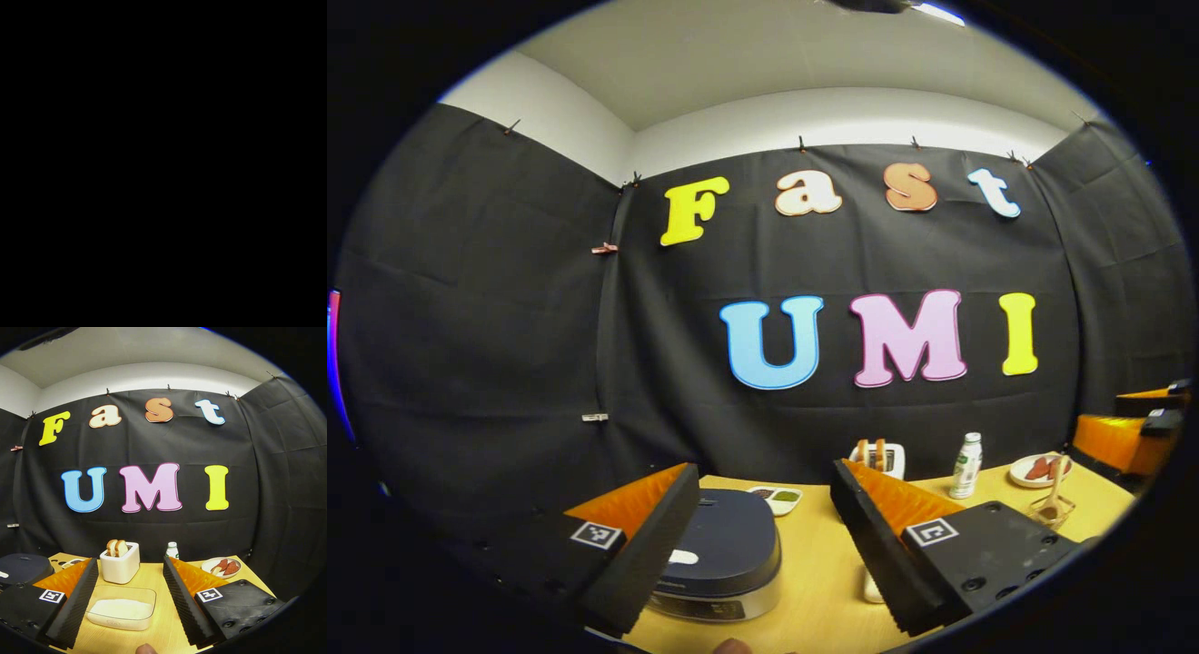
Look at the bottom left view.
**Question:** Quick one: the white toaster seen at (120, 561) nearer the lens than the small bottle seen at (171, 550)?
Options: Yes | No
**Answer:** Yes

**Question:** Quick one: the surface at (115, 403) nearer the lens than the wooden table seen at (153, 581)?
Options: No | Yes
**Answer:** No

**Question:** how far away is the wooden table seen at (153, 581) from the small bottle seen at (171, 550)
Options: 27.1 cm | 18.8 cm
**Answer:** 18.8 cm

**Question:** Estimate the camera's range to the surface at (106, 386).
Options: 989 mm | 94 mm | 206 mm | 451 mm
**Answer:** 989 mm

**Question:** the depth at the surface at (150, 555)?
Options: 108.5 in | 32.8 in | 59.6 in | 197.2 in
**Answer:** 32.8 in

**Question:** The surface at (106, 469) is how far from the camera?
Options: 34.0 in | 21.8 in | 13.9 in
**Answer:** 34.0 in

